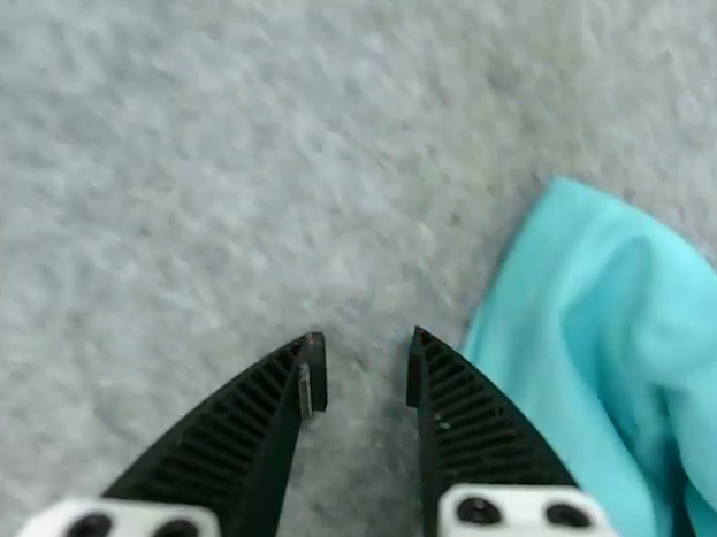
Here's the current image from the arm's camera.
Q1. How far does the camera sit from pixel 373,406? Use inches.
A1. ~5.1 in

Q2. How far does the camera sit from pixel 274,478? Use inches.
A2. ~3.8 in

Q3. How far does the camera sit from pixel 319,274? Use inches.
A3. ~4.8 in

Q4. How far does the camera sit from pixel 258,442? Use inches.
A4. ~3.7 in

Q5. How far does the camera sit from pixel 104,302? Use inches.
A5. ~4.2 in

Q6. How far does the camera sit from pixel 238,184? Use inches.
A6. ~4.6 in

